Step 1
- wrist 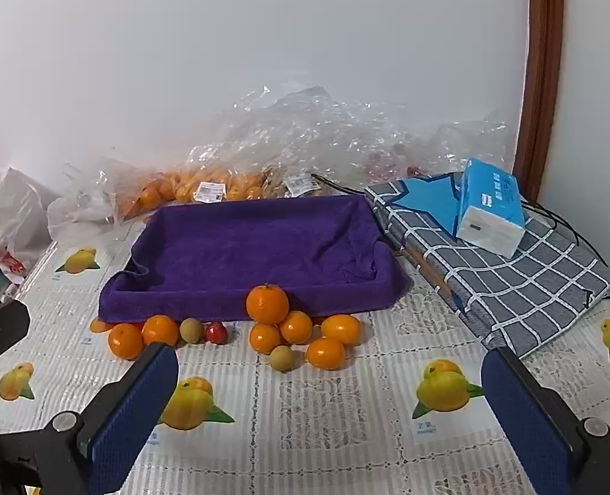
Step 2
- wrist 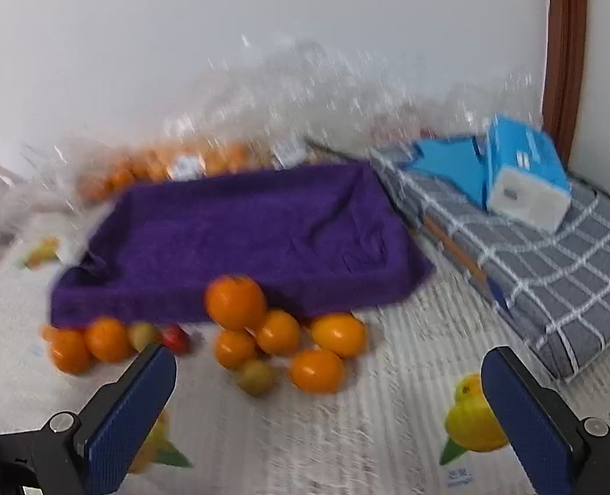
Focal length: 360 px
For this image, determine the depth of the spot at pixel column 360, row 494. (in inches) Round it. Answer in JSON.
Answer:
{"estimate_in": 7}
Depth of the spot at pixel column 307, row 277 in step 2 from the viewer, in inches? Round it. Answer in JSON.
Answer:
{"estimate_in": 11}
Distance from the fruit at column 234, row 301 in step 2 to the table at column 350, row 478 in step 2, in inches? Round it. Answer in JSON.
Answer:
{"estimate_in": 6}
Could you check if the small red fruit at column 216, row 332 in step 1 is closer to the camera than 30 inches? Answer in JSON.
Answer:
{"estimate": true}
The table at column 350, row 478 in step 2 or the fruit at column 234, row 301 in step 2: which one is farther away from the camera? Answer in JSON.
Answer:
{"estimate": "fruit"}
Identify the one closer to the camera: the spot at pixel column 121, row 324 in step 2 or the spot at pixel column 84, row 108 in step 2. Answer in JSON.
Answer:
{"estimate": "spot at pixel column 121, row 324 in step 2"}
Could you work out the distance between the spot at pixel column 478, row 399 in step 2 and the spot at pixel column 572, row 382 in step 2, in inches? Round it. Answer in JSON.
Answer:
{"estimate_in": 3}
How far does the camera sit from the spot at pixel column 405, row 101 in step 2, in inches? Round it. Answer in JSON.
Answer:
{"estimate_in": 20}
